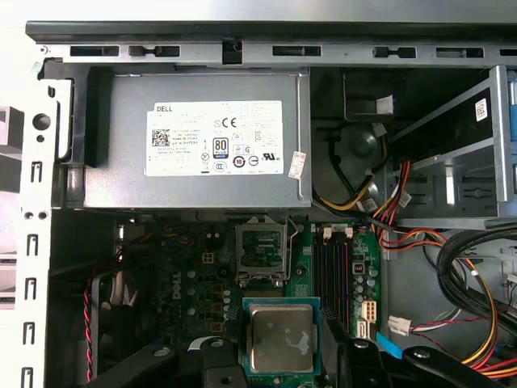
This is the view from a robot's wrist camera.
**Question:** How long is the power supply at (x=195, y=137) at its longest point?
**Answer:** About 12.1 cm.

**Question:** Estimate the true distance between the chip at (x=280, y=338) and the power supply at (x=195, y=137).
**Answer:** About 11.5 cm.

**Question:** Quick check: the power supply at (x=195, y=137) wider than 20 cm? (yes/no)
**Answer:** No.

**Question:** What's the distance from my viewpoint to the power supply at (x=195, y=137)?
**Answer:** About 18.2 cm.

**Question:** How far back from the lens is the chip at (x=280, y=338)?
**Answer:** About 15.0 cm.

